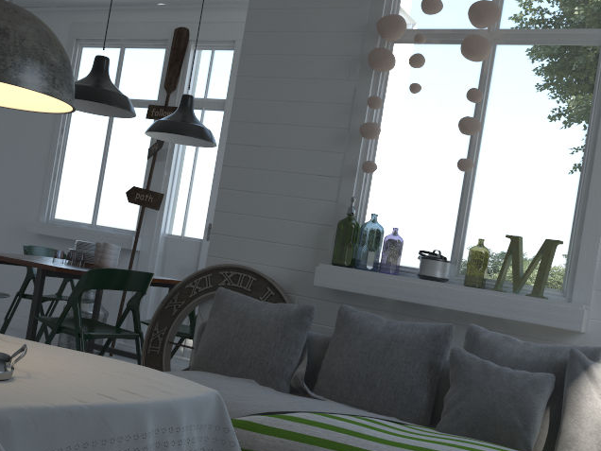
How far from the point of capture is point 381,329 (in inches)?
171

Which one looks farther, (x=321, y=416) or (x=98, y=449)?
(x=321, y=416)

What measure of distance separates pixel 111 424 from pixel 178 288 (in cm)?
307

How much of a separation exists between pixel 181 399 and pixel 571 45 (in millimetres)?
3089

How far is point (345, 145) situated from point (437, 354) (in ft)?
4.87

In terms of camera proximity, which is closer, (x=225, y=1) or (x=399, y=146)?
(x=399, y=146)

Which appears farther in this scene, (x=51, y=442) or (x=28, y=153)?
(x=28, y=153)

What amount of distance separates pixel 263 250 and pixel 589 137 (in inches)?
78.2

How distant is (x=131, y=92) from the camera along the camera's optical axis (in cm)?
894

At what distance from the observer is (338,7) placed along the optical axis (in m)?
5.21

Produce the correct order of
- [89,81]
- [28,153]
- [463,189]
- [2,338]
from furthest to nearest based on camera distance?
[28,153], [89,81], [463,189], [2,338]

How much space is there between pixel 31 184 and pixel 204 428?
7.15 m

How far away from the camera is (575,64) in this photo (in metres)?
4.61

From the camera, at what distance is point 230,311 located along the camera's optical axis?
4607 mm

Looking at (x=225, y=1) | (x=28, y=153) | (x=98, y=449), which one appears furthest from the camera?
(x=28, y=153)

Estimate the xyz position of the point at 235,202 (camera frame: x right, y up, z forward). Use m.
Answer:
(-0.42, 0.15, 5.37)

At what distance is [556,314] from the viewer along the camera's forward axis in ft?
14.0

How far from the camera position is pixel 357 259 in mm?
10203

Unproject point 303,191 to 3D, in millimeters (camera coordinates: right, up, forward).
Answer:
(18, 208, 5164)

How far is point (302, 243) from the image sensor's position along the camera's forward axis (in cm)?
512

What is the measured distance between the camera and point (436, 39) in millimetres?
4961

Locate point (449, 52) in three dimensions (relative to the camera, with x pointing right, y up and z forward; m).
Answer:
(0.85, 1.00, 4.93)

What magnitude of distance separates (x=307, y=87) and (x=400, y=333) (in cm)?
176
